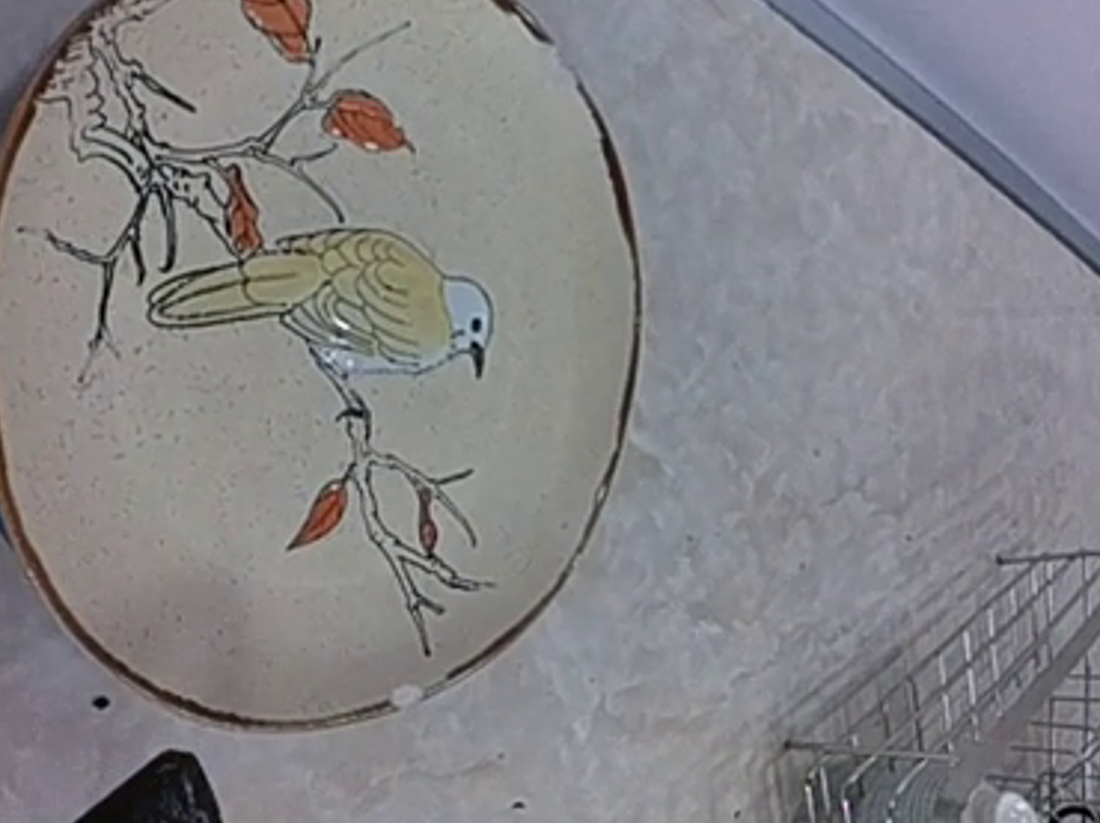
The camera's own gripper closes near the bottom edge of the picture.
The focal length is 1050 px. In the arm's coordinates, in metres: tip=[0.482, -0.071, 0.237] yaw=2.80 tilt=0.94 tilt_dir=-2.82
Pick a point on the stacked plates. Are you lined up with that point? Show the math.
Stacked plates: at (310, 322)
Spot straight below the gripper: (127, 572)
Offset right in the picture ≈ 0.052 m
Offset up in the picture ≈ 0.056 m
Picture right, in the arm's axes = (cos(yaw), sin(yaw)) = (cos(2.80), sin(2.80)) = (-0.942, 0.335)
Picture up, in the arm's axes = (-sin(yaw), cos(yaw)) = (-0.335, -0.942)
Move = offset right × picture right + offset up × picture up = 0.052 × (-0.942, 0.335) + 0.056 × (-0.335, -0.942) = (-0.068, -0.035) m
Goal = tip + move = (0.482, -0.071) + (-0.068, -0.035) = (0.414, -0.106) m
Distance to move = √((-0.068)² + (-0.035)²) = 0.076 m
Lined up (within 0.02 m)? 0.076 ≥ 0.02, so no
